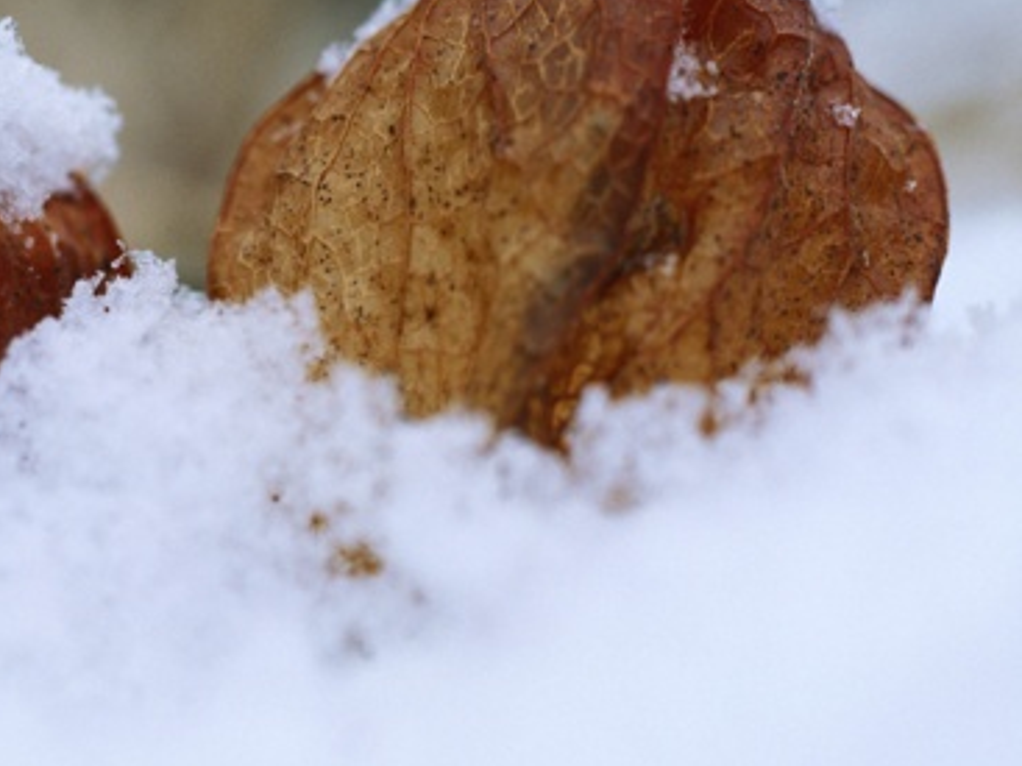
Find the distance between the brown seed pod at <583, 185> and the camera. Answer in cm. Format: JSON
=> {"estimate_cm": 15.3}
